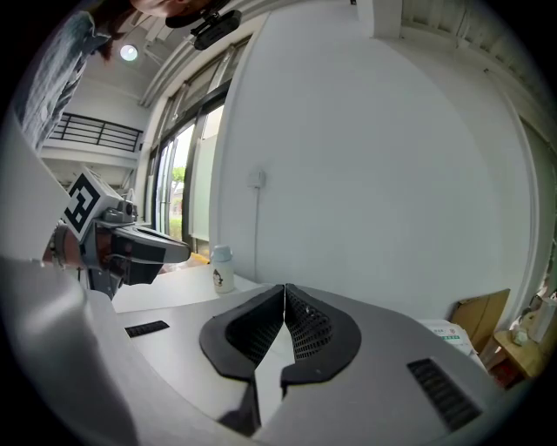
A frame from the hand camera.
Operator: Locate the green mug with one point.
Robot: green mug not found
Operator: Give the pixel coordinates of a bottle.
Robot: (x=222, y=266)
